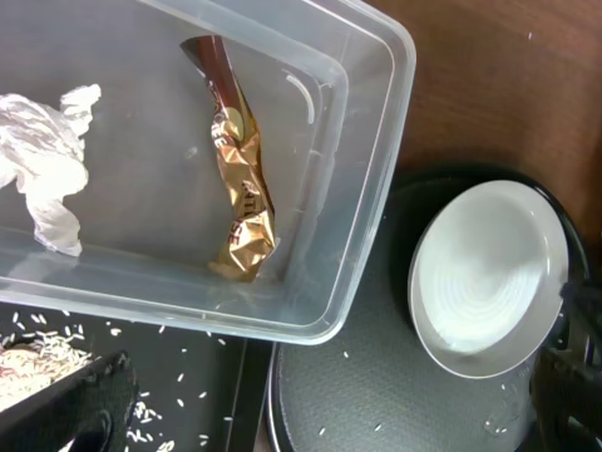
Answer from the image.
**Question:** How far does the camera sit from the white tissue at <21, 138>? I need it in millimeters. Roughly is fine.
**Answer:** Approximately 226 millimetres

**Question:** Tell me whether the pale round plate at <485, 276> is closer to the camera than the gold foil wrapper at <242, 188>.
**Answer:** No

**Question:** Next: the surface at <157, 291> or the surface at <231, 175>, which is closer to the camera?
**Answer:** The surface at <157, 291>

